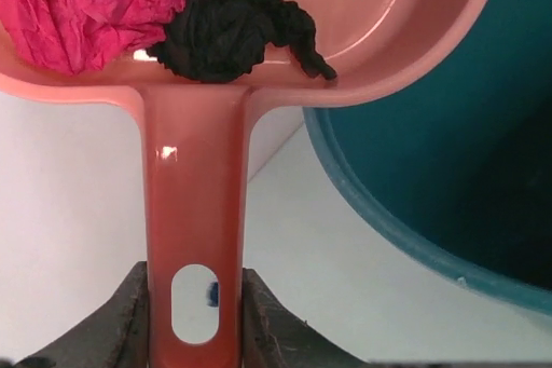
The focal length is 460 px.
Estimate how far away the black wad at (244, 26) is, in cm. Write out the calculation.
True size ~ 4.1 cm
Edge pixels: (165, 29), (314, 24)
Size in the image = sqrt((314 - 165)**2 + (29 - 24)**2) = 149 px
Distance = focal length * true size / size in the image = 460 * 4.1 / 149 = 12.7 cm
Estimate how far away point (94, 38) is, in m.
0.128
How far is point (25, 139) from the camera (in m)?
0.440
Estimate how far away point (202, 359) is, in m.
0.124
